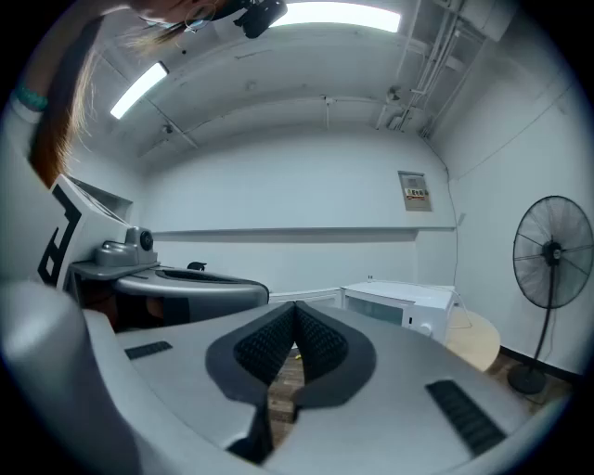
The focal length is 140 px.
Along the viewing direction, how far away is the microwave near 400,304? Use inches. The microwave near 400,304 is at a depth of 14.7 in.
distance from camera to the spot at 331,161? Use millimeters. The range from the camera to the spot at 331,161 is 1631 mm.
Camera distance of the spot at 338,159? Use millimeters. The distance from the camera to the spot at 338,159 is 1628 mm.
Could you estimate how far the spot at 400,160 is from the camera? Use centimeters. The z-distance from the camera to the spot at 400,160 is 154.4 cm.
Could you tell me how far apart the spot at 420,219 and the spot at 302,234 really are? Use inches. distance from the spot at 420,219 to the spot at 302,234 is roughly 58.4 in
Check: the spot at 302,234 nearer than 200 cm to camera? yep
